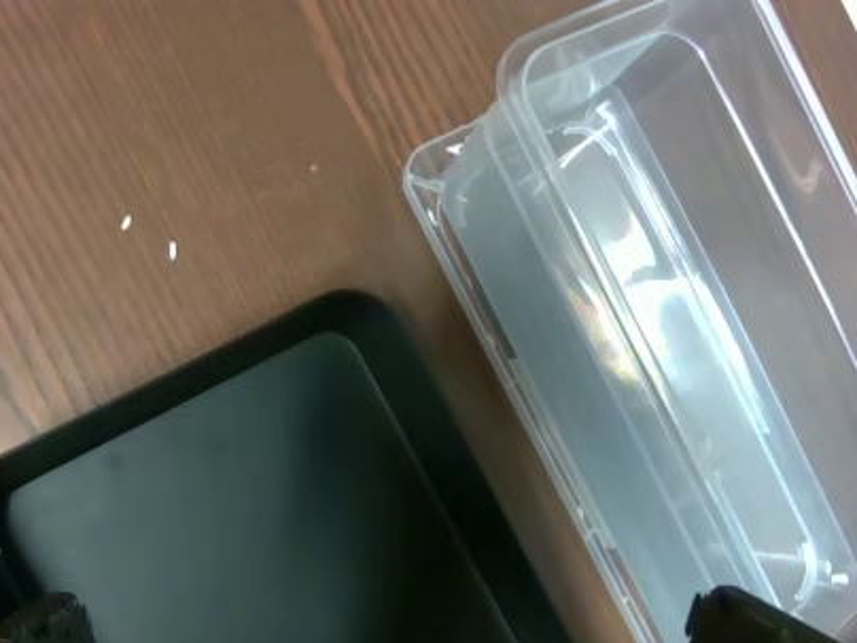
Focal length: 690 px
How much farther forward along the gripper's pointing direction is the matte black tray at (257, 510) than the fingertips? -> 168 mm
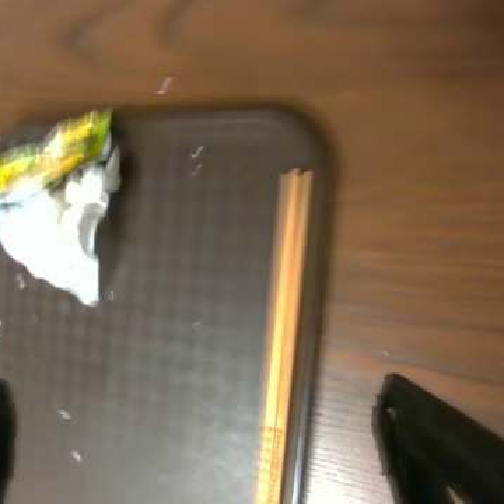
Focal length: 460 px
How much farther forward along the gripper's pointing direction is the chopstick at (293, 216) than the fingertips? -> 211 mm
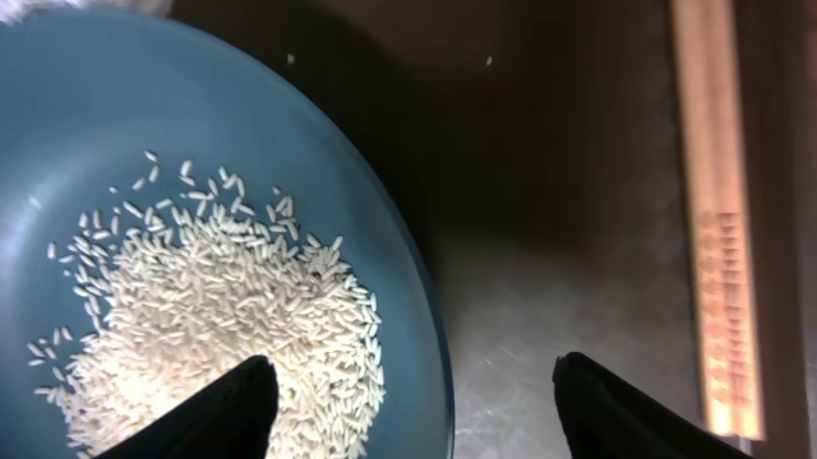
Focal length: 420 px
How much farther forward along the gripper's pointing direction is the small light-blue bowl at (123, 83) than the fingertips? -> 57 mm
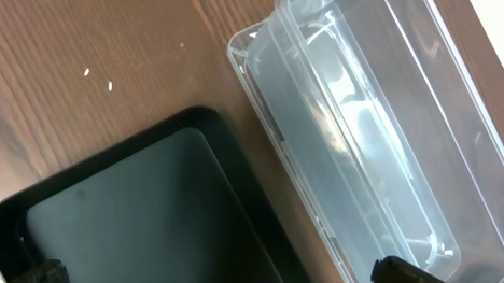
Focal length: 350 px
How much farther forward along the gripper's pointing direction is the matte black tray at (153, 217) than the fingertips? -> 168 mm
